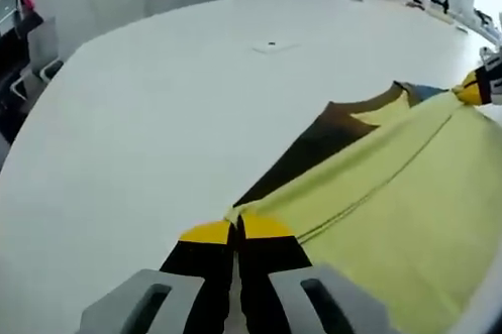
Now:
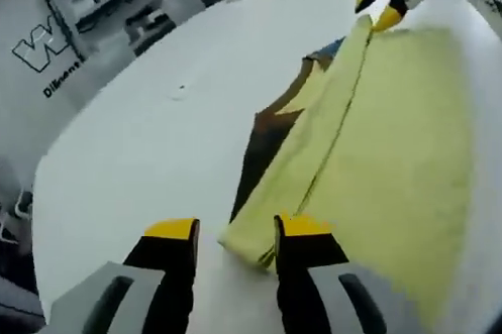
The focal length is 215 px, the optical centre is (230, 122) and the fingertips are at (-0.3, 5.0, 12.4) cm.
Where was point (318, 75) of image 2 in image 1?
[403, 106]
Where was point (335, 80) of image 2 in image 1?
[415, 123]
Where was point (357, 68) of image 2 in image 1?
[438, 124]
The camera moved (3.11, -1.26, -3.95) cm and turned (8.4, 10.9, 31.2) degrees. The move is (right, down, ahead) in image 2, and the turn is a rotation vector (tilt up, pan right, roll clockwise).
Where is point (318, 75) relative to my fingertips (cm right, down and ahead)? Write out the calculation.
Match in image 1: (403, 106)
Lens distortion: too large to triangulate
Depth by eye: about 24.4 cm
Right of the camera: about 10.9 cm
Down from the camera: about -5.9 cm
From the fingertips = (right, down, depth) - fingertips = (10.9, -5.9, 24.4) - (-0.3, 5.0, 12.4) = (11.2, -10.9, 12.0) cm
Is that point where the fingertips would close? no
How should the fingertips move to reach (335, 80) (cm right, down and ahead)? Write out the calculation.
Match in image 1: (415, 123)
Lens distortion: too large to triangulate
Depth by eye: about 21.9 cm
Right of the camera: about 12.0 cm
Down from the camera: about -4.8 cm
From the fingertips = (right, down, depth) - fingertips = (12.0, -4.8, 21.9) - (-0.3, 5.0, 12.4) = (12.3, -9.8, 9.5) cm
Is that point where the fingertips would close? no
